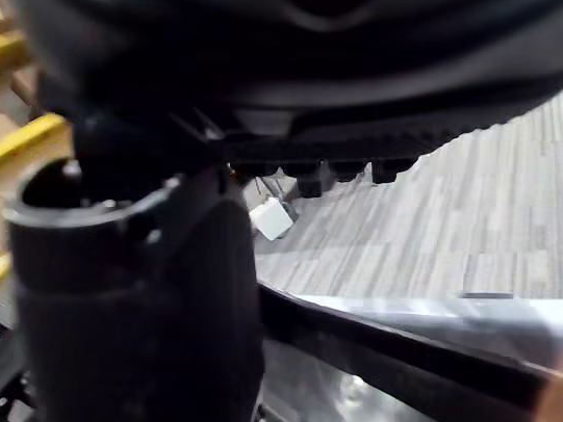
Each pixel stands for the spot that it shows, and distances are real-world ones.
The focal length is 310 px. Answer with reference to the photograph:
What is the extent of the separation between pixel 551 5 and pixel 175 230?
0.214ft

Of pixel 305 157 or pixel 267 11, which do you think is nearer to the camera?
pixel 267 11

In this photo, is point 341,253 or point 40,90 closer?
point 40,90

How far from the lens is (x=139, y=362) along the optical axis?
52 millimetres

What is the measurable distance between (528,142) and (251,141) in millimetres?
1293

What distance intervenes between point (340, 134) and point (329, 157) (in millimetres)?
11

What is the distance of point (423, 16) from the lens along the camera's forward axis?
4.2 centimetres

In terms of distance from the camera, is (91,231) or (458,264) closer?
(91,231)

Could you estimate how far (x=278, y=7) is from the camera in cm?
4.3

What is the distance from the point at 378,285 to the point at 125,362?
38.74 inches

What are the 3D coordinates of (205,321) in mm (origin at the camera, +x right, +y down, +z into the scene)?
(-15, 22, 62)

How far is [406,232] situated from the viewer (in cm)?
105.7

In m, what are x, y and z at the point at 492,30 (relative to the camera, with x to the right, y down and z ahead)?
(0.029, -0.025, 0.043)

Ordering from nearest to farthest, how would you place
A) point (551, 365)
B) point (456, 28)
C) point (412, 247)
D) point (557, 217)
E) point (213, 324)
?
1. point (456, 28)
2. point (213, 324)
3. point (551, 365)
4. point (557, 217)
5. point (412, 247)

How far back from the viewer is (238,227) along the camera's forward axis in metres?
0.07

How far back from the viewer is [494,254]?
2.608 ft

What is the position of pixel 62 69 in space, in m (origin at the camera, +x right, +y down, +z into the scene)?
(-0.035, -0.023, 0.055)

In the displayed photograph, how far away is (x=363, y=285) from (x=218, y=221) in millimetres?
992

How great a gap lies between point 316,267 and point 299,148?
117.1 centimetres

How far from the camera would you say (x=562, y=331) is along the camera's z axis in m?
0.11

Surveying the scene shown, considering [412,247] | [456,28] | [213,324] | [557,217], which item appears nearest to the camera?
[456,28]

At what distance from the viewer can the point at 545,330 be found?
0.387ft

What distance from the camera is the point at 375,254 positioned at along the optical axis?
1.07 meters
